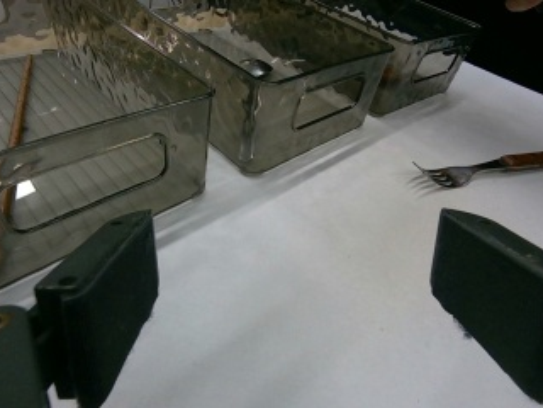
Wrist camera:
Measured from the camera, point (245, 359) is 178 mm away.
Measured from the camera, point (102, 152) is 175 mm away.
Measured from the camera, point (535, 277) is 67 mm away.
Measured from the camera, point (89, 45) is 305 mm away.
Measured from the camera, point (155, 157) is 273 mm away.
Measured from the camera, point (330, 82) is 270 mm away.
